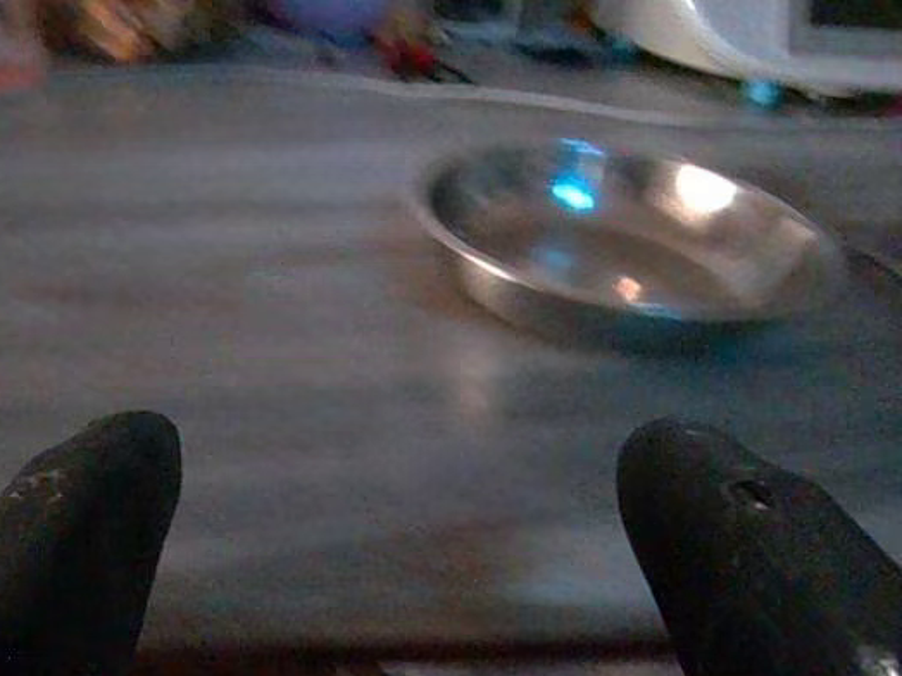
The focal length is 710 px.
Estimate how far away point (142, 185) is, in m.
0.294
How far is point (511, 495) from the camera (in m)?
0.170
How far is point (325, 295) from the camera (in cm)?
23.5
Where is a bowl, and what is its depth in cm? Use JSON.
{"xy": [582, 240], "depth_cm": 26.7}
